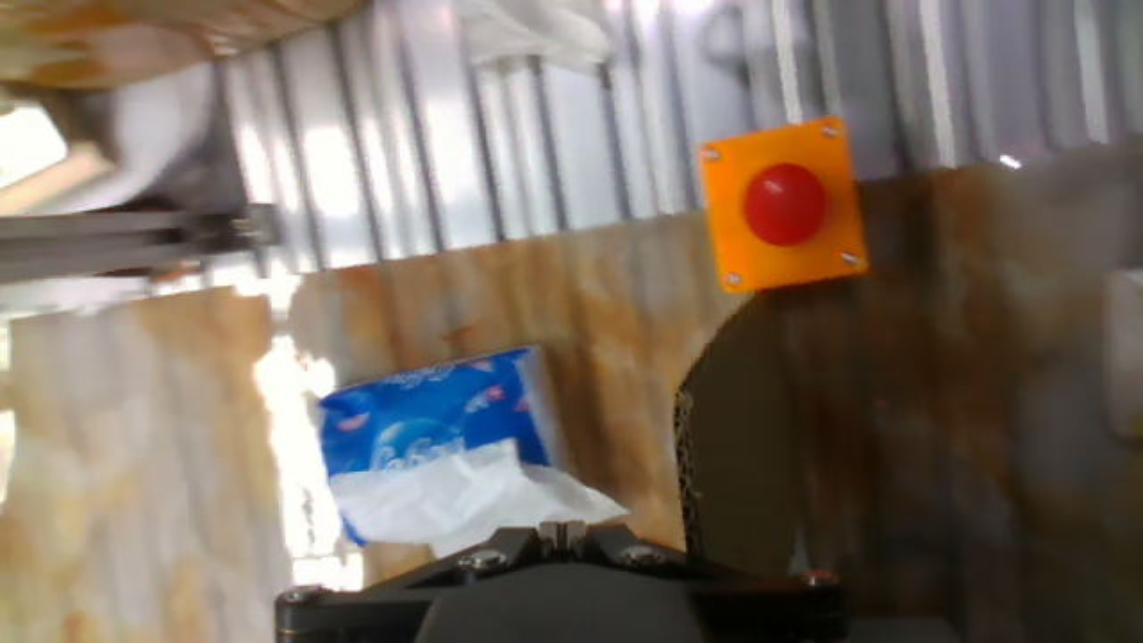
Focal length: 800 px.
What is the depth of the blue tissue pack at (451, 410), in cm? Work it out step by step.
Physical size ≈ 14.1 cm
Edge pixels: (324, 415), (553, 406)
Size in the image = sqrt((553 - 324)^2 + (415 - 406)^2) = 229 px
Distance = focal length * physical size / size in the image = 800 * 14.1 / 229 = 49.3 cm
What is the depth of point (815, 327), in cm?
47.3
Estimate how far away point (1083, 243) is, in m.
0.44
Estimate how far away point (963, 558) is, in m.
0.47
